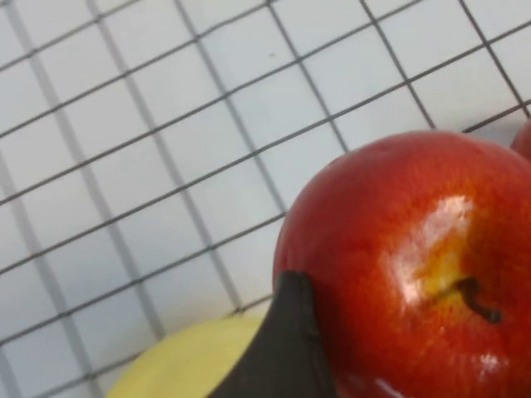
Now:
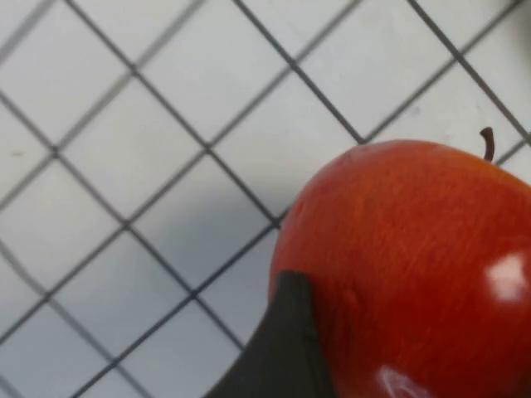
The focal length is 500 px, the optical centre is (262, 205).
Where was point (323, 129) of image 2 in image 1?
[503, 89]
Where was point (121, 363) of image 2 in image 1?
hidden
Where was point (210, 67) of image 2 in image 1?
[433, 30]
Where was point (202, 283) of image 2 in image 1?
hidden
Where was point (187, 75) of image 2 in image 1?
[416, 32]
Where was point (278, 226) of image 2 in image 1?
hidden
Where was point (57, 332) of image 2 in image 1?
[260, 189]
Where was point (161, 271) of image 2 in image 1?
hidden
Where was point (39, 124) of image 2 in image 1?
[300, 42]
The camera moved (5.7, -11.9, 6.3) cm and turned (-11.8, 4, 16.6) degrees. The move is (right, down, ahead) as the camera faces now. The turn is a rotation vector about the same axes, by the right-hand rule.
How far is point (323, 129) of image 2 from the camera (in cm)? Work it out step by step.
Same point in image 1: (503, 89)
Lens distortion: small
Without the rotation = (503, 89) rotated by (11.8, -4, -16.6) degrees = (420, -85)
Parallax in y = -85 - 129 = -214 px
Pixels from centre = -85 - 205 = -290 px
Depth = (focal length × move down - pixels from centre × move ahead) / parallax = (500 × (-11.9) - (-290) × 6.3) / (-214) = (-5950 - (-1827)) / (-214) = -4123 / (-214) = 19.3 cm
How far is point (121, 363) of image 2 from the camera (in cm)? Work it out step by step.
Same point in image 1: hidden, so can't triangulate
Depth by eye ≈ 21.9 cm
